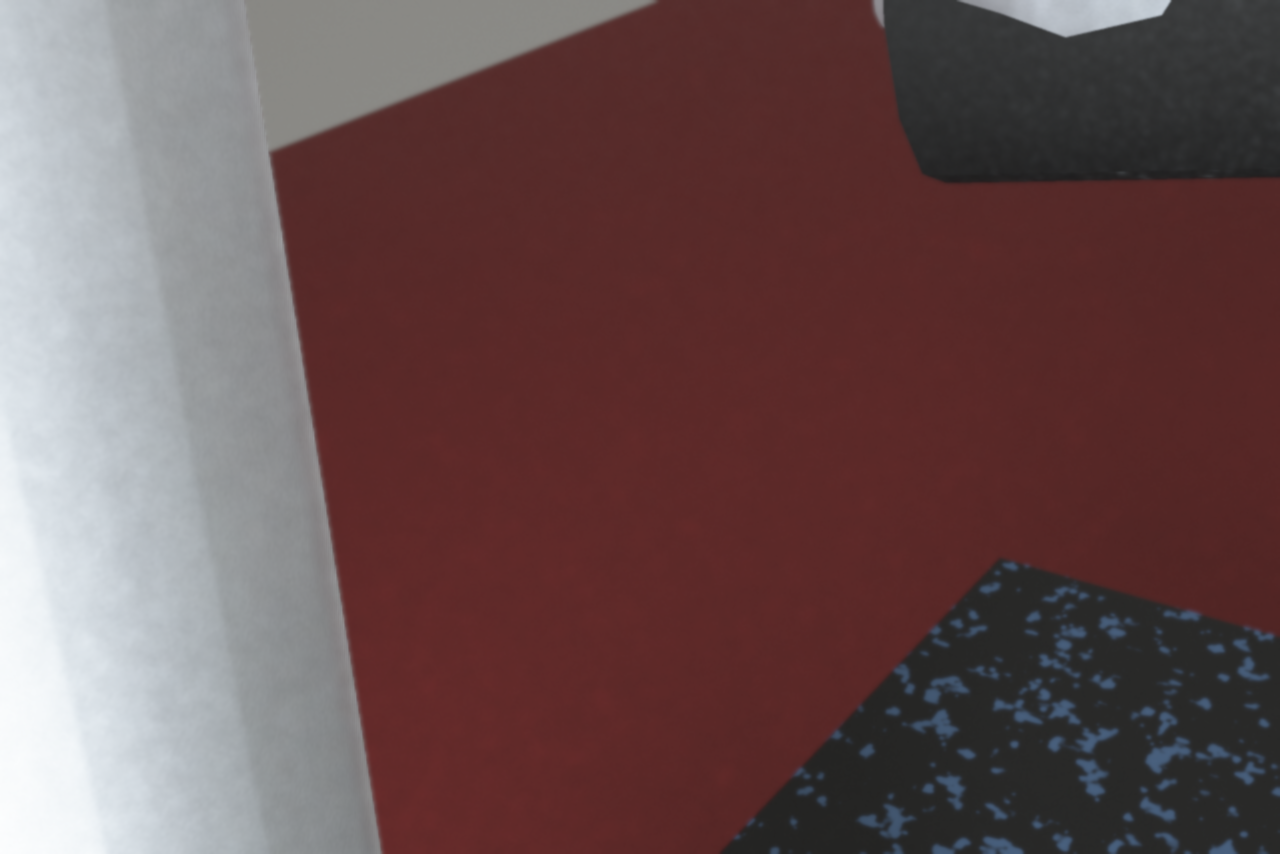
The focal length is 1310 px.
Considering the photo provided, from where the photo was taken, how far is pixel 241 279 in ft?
0.49

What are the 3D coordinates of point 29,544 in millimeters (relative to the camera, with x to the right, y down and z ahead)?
(-62, 12, 132)

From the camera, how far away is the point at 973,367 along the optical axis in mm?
2310

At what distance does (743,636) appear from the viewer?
1.75m

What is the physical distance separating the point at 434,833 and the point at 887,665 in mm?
590

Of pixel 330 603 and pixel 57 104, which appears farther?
pixel 330 603

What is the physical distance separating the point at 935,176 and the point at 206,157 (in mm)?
210

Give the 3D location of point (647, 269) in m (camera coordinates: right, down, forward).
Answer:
(0.017, -0.362, 3.009)

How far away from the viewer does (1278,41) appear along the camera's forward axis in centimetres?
24.8

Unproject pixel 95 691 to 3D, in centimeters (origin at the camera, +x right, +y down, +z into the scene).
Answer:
(-5.8, 2.8, 13.9)

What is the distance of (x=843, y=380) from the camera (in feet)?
7.72

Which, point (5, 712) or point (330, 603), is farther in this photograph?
point (330, 603)

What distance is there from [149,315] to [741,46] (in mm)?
4962

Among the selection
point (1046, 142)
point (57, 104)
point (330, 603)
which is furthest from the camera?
point (1046, 142)

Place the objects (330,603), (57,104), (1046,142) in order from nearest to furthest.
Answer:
(57,104), (330,603), (1046,142)

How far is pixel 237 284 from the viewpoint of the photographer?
150mm

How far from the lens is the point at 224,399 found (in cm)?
14.8

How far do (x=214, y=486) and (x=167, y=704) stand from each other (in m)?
0.03

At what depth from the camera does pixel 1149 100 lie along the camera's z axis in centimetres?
26.6

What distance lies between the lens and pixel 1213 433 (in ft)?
6.52

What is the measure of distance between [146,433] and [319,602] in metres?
0.04

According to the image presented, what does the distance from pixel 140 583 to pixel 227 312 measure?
0.03m
